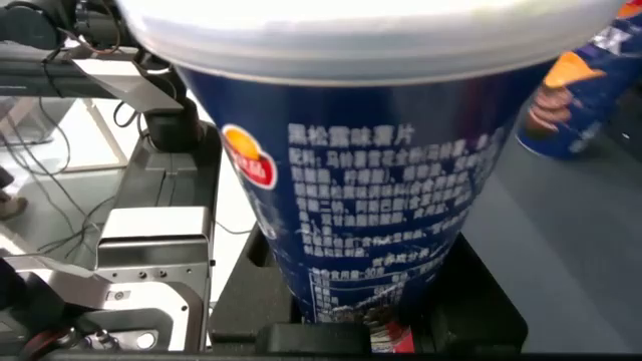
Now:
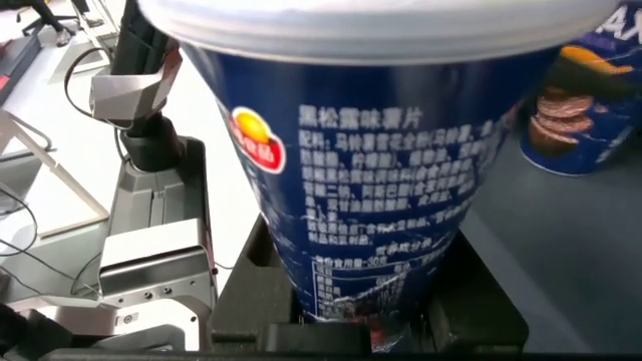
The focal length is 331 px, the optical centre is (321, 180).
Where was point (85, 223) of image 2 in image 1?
[106, 166]
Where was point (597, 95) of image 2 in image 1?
[576, 92]
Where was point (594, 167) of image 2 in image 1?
[569, 156]
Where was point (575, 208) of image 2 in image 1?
[548, 182]
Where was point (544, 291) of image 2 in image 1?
[511, 226]
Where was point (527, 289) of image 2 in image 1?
[499, 222]
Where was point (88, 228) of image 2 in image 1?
[107, 171]
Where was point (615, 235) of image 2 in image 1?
[573, 203]
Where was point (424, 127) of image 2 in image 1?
on the gripper
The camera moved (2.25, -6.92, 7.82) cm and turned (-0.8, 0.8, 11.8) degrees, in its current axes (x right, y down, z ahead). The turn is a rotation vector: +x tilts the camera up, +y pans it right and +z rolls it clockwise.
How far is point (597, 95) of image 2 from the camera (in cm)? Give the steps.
Match in image 1: (576, 92)
Lens distortion: small
Without the rotation = (576, 92) rotated by (0.8, -0.8, -11.8) degrees = (546, 38)
Disparity in y = 38 - 95 = -57 px
Pixels from centre = 38 - 180 = -142 px
Depth = (focal length * move down - pixels from centre * move ahead) / disparity = (331 * (-6.92) - (-142) * 7.82) / (-57) = (-2290.52 - (-1110.44)) / (-57) = -1180.08 / (-57) = 20.7 cm
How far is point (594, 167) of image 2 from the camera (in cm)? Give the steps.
Match in image 1: (569, 156)
Lens distortion: small
Without the rotation = (569, 156) rotated by (0.8, -0.8, -11.8) degrees = (552, 102)
Disparity in y = 102 - 167 = -65 px
Pixels from centre = 102 - 180 = -78 px
Depth = (focal length * move down - pixels from centre * move ahead) / disparity = (331 * (-6.92) - (-78) * 7.82) / (-65) = (-2290.52 - (-609.96)) / (-65) = -1680.56 / (-65) = 25.9 cm
